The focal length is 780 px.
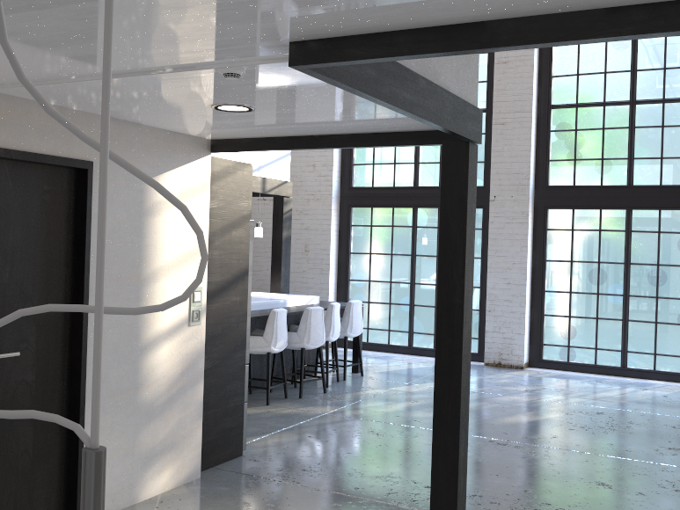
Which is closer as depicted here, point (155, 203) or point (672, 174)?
point (155, 203)

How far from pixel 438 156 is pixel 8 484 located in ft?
28.3

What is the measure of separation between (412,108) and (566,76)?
26.0 ft

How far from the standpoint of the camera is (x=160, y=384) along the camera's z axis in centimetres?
487

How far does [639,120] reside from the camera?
10.3 meters

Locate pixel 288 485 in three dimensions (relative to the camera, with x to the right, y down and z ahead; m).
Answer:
(-0.34, 1.52, 5.17)

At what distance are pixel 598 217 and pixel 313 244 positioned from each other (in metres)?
4.22

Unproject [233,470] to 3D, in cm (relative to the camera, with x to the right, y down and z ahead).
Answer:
(-74, 151, 546)

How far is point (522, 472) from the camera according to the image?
569 centimetres

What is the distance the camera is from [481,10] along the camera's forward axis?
2.22 m

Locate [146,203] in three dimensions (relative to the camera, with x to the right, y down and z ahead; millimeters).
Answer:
(-1170, -311, 4690)

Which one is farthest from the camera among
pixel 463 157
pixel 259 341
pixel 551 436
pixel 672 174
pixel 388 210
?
pixel 388 210

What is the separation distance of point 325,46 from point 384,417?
5291mm

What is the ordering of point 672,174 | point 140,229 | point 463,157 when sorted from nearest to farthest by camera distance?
point 463,157 < point 140,229 < point 672,174

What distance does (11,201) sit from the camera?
3890mm

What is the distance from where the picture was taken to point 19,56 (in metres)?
2.96

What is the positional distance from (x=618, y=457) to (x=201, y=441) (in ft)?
10.8

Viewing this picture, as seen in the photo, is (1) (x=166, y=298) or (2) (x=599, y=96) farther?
(2) (x=599, y=96)

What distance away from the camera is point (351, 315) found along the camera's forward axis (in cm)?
930

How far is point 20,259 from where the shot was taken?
395 cm

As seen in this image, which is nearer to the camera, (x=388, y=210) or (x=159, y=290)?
(x=159, y=290)

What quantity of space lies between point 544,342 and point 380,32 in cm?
898

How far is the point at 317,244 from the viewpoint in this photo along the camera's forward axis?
1210 centimetres
